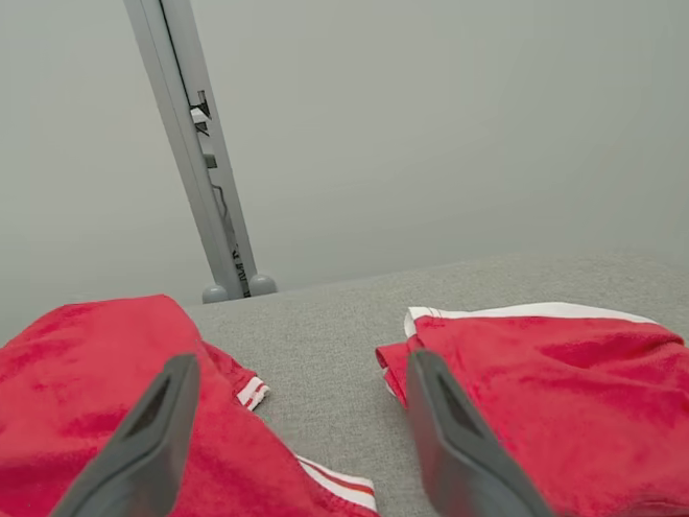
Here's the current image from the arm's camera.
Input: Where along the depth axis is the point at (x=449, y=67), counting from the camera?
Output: About 25.7 inches.
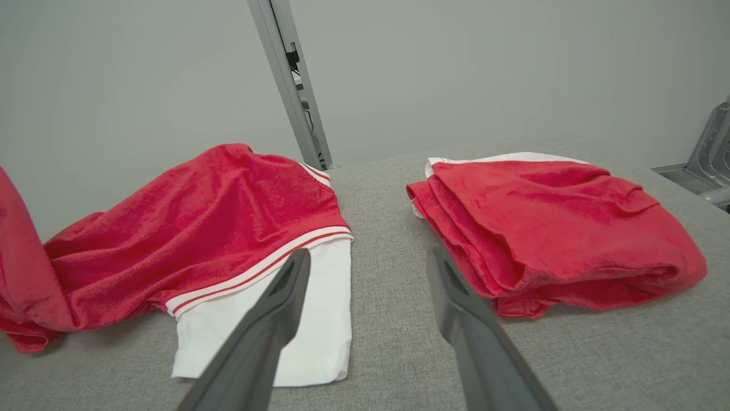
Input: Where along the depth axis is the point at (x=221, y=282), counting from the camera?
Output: About 8.8 inches.
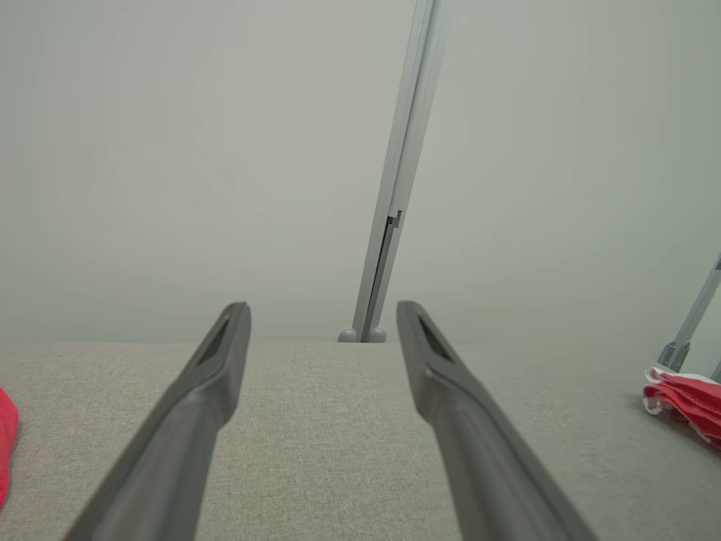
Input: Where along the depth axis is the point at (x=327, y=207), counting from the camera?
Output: About 26.4 inches.
